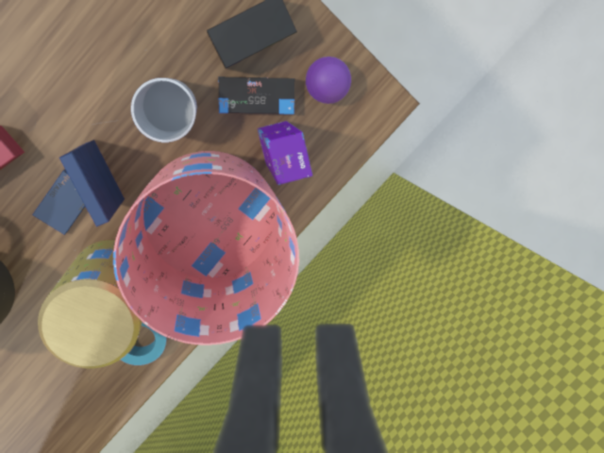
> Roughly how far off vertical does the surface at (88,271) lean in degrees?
0°
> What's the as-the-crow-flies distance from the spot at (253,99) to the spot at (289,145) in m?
0.090 metres
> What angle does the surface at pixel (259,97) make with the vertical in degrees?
90°
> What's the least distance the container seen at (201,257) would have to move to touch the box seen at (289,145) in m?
0.007 metres
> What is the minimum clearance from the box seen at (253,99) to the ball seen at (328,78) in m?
0.009 metres
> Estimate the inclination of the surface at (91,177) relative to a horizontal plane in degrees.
89°
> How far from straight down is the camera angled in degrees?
18°
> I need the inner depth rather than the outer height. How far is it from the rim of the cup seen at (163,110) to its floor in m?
0.054 metres
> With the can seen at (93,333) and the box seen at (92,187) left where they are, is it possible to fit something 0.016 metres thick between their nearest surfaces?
yes
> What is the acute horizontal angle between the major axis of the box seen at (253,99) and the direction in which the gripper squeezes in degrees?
2°
